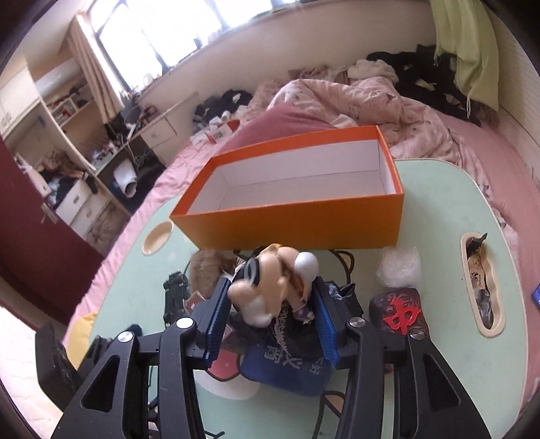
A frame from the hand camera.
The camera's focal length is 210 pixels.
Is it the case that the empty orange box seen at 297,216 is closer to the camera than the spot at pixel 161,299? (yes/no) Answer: Yes
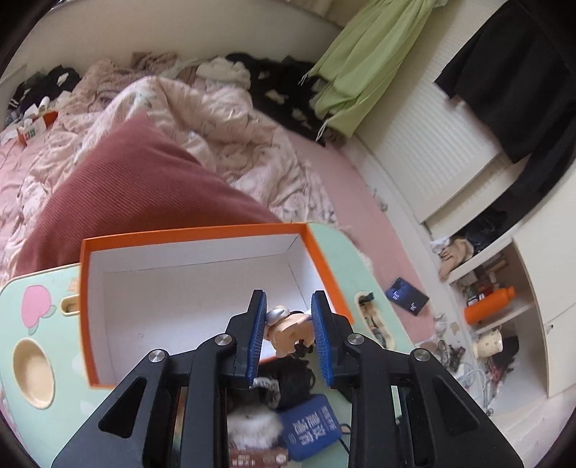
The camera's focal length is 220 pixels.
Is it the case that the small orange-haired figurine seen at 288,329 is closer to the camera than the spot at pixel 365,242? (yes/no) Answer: Yes
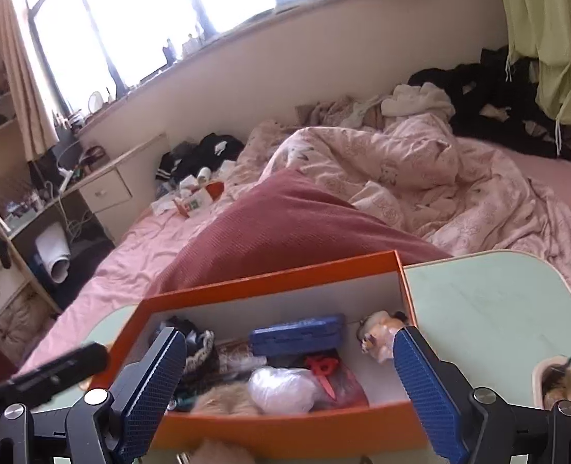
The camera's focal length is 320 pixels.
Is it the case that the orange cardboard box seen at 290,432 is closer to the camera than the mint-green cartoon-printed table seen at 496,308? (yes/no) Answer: Yes
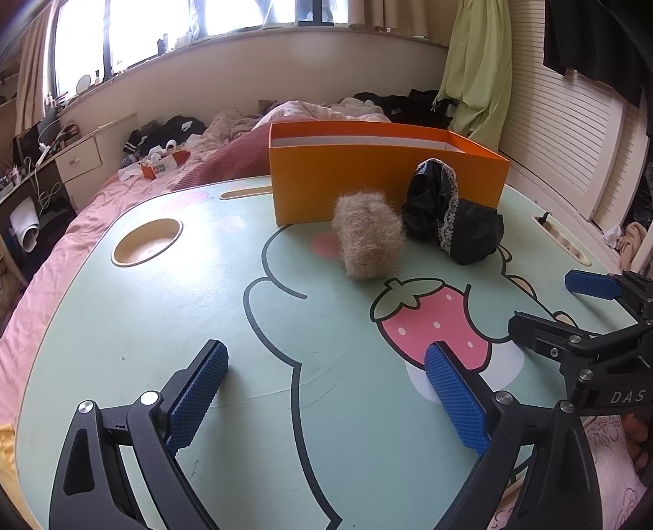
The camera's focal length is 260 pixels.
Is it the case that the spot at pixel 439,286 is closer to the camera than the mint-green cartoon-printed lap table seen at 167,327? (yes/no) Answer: No
